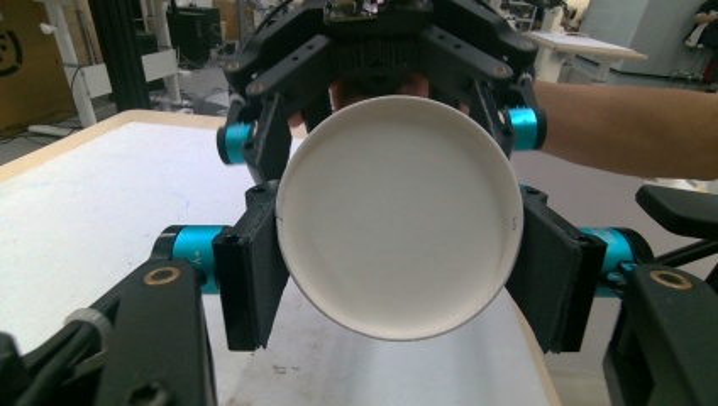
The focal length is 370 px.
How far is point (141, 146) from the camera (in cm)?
49.2
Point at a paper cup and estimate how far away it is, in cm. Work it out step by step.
Location: (400, 207)
Opposite edges: (278, 218), (522, 218)
Size in pixels = 522 - 278 = 244 px
True size ≈ 5.4 cm
Distance = focal length · true size / size in pixels = 370 · 5.4 / 244 = 8.2 cm
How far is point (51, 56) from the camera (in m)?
2.038
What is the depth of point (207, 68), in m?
3.501
